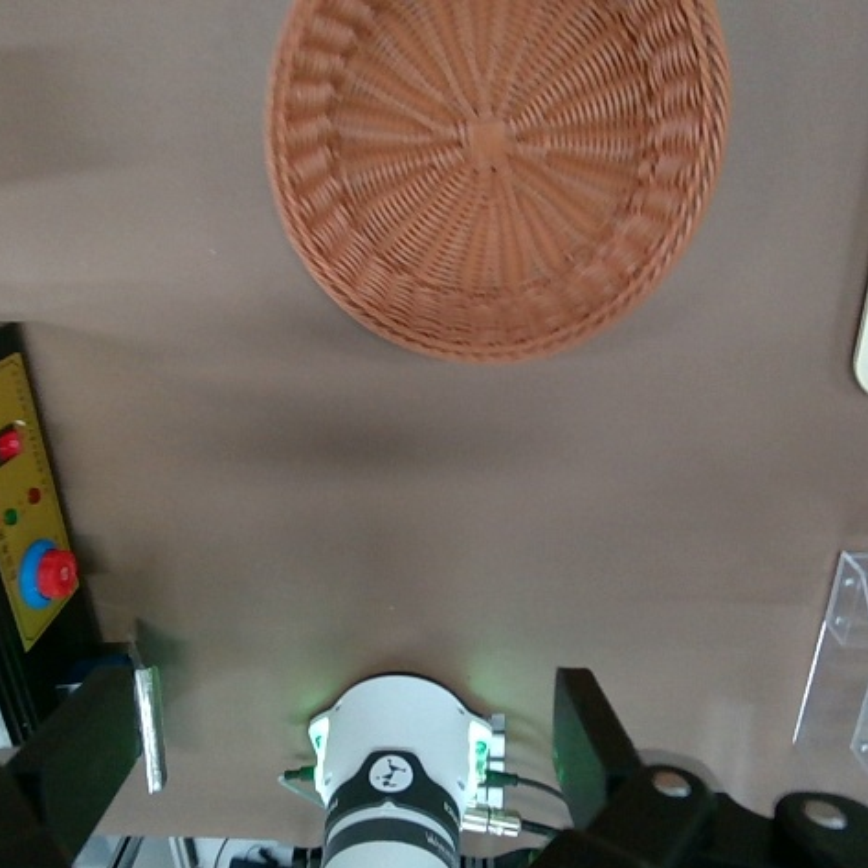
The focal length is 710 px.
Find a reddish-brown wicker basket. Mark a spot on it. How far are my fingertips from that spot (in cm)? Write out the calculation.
Where the fingertips would meet: pixel (350, 678), depth ≈ 16.3 cm
Reddish-brown wicker basket: pixel (494, 166), depth ≈ 49.6 cm
Ahead = object depth - fingertip depth = 49.6 - 16.3 = 33.3 cm
Right of the fingertips ≈ 7.6 cm
Down from the fingertips ≈ -25.1 cm
Distance = √(ahead² + right² + down²) = √(33.3² + 7.6² + (-25.1)²) = 42.4 cm
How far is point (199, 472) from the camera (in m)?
0.63
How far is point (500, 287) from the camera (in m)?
0.53
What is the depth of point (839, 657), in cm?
66.9
